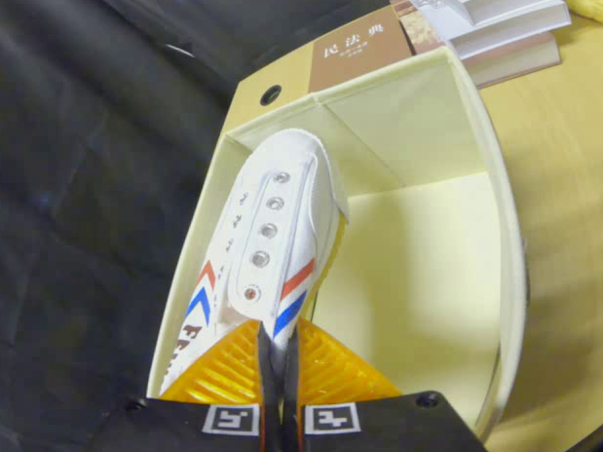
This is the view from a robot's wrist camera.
Question: From this vantage point, how far off is point column 439, row 159 in centimetres? Number only.
Answer: 24.5

Question: Measure how far point column 439, row 159 and point column 372, row 347 are from each other. Answer in centimetres. Number only.
Answer: 20.0

Question: I want to know how far point column 77, row 186 is from the camera. Answer in centimetres. Number only.
Answer: 59.8

